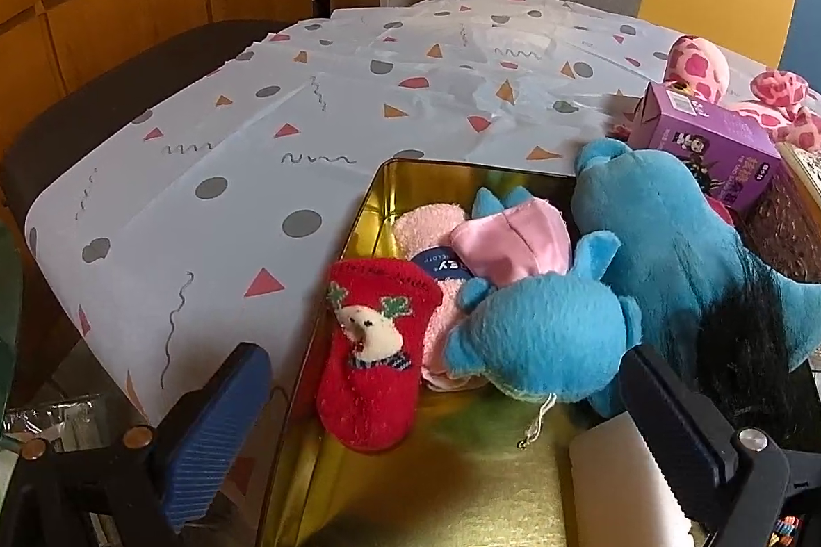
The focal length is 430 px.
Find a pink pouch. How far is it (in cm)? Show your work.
Pixel: (511, 248)
Endpoints: (465, 265), (566, 228)
Size in the image = √((566 − 465)² + (265 − 228)²) = 108 px
True size ≈ 5.8 cm
Distance from the camera = focal length × true size ÷ size in the image = 430 × 5.8 ÷ 108 = 23.1 cm
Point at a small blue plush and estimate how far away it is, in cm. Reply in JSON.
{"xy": [539, 338], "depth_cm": 16.4}
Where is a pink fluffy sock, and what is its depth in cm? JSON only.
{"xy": [427, 227], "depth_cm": 26.3}
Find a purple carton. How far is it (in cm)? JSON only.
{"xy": [698, 140], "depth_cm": 27.5}
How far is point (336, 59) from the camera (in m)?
0.530
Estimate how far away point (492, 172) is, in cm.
29.3
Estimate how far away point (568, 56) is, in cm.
58.6
